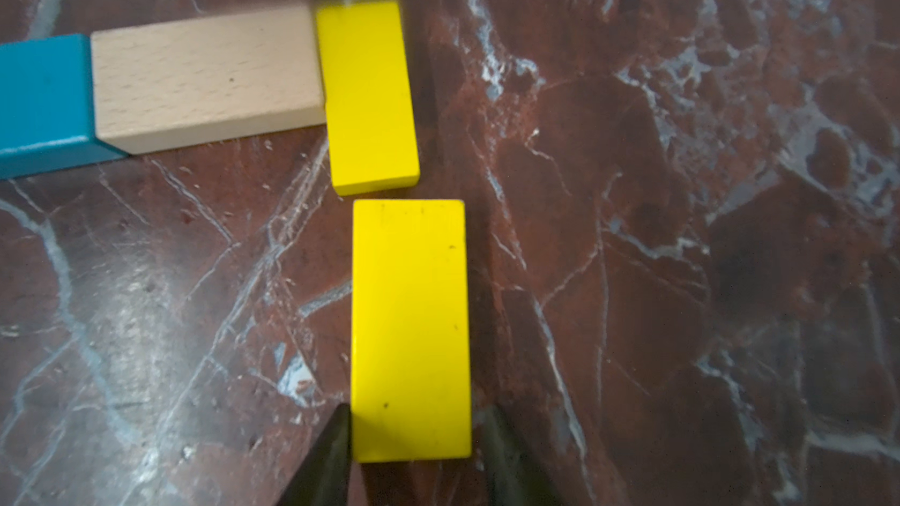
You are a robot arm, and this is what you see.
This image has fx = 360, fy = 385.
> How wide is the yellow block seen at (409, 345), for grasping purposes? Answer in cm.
2.9 centimeters
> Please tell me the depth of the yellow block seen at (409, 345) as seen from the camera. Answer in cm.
9.1 centimeters
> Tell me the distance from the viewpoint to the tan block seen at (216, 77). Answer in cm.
9.8 centimeters
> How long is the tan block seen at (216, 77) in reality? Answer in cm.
5.9 centimeters
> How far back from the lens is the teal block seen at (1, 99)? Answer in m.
0.094 meters
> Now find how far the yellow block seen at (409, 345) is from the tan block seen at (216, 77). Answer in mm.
84 millimeters
